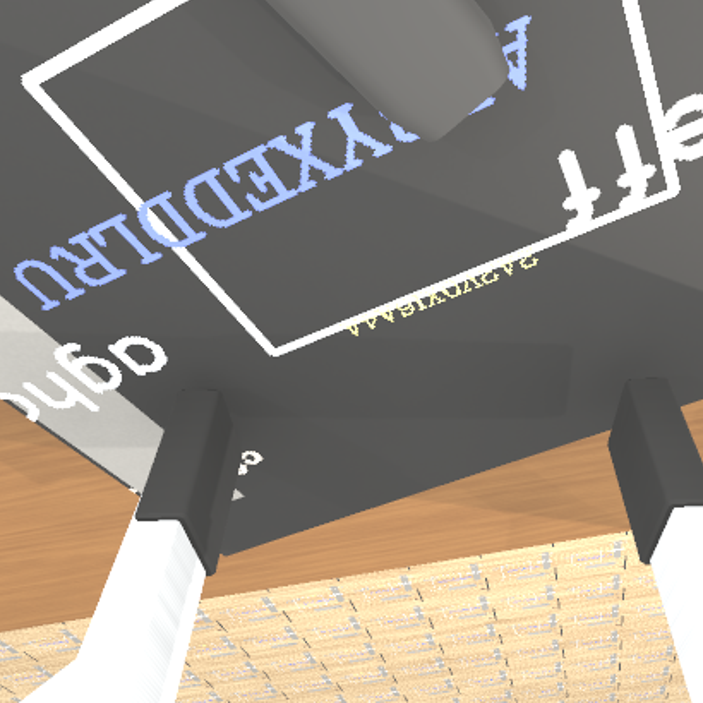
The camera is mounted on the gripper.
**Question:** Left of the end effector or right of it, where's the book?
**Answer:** Left.

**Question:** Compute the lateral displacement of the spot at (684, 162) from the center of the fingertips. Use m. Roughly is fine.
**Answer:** 0.04 m right.

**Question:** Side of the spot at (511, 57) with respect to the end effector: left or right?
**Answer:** Right.

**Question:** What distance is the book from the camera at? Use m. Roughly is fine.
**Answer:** 0.10 m.

